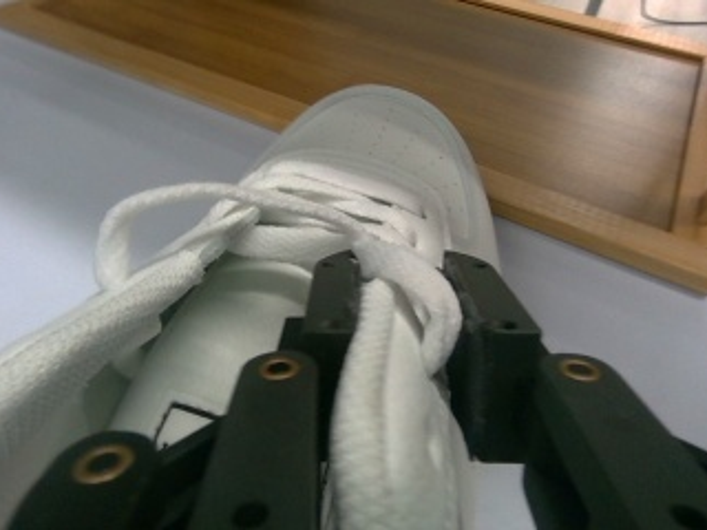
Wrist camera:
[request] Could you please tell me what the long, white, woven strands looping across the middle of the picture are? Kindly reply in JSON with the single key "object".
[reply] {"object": "shoelaces"}
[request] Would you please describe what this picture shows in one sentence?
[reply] A black robotic gripper is positioned around the laces of a white sneaker on a pale surface, with a brown wooden panel or tray beyond it.
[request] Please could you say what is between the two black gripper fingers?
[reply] A white shoelace
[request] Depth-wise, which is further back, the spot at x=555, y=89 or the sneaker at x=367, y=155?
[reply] The spot at x=555, y=89
